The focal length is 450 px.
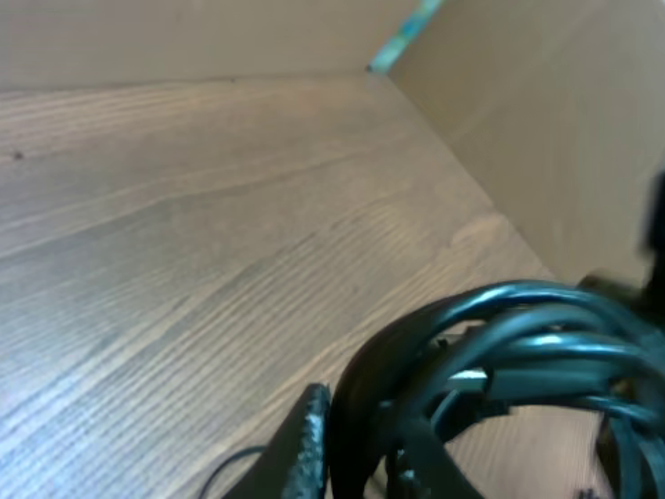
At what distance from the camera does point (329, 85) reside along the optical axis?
2.598 ft

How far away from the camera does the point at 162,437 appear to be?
1.147ft

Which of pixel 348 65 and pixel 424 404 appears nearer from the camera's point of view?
pixel 424 404

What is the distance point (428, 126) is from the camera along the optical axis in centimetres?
94.1

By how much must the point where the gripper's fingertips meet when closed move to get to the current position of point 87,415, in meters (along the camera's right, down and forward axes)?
(-0.180, 0.084, 0.237)

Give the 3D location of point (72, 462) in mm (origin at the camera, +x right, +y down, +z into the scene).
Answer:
(-173, 143, 313)

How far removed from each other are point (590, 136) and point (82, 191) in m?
0.79

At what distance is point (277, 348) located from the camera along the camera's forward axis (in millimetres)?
447

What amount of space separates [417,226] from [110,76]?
45.4 centimetres

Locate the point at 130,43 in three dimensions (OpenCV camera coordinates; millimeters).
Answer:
(-211, -217, 488)

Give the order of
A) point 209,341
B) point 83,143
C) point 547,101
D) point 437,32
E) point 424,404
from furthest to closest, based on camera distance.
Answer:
point 437,32, point 547,101, point 83,143, point 209,341, point 424,404

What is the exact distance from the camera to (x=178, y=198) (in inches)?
18.93

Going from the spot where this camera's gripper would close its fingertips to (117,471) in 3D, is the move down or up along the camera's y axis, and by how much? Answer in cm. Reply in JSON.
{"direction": "down", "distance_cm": 12.1}

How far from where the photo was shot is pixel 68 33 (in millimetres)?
432

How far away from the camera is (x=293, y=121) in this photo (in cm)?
67.3

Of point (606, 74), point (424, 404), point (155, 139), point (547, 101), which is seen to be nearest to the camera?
point (424, 404)

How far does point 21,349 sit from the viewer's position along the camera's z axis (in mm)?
333

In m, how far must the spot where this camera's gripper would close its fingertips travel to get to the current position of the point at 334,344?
0.40

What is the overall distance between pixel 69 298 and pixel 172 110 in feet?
0.89

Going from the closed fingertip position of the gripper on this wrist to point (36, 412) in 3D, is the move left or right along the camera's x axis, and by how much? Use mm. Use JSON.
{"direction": "left", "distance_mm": 206}

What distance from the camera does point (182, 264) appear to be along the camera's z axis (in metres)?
0.44

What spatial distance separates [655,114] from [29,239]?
87.6 cm

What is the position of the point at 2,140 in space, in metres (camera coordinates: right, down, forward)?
(-0.287, -0.095, 0.412)

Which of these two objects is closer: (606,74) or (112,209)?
(112,209)

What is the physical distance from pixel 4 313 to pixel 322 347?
10.61 inches

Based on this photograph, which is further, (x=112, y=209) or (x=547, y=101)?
(x=547, y=101)

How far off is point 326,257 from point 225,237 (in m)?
0.13
